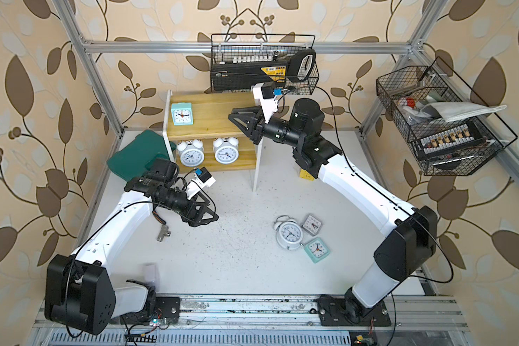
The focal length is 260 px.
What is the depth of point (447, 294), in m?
0.80
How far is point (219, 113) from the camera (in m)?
0.82
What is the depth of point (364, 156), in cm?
113.6
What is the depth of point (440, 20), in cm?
82.9
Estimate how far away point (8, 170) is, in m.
0.64
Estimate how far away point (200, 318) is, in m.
0.74
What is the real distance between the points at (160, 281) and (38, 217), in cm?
41.1
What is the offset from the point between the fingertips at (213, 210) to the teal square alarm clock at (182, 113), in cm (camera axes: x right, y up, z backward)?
-9.0, 29.1, 1.3
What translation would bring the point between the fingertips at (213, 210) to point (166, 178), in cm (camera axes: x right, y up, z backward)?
-11.5, 10.7, 11.6
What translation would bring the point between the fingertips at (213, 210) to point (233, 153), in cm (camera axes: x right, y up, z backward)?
6.3, 17.1, -10.2
